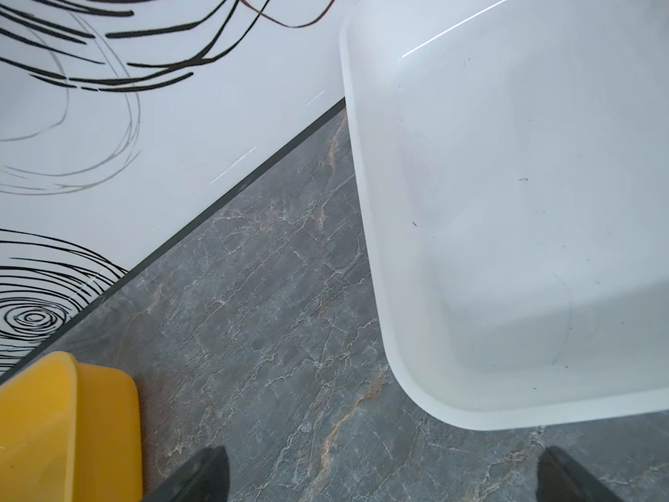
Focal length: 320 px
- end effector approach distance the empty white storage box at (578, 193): 0.179 metres.
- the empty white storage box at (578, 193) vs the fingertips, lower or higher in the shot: Higher.
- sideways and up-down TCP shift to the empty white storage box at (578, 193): Right: 0.145 metres and up: 0.035 metres.
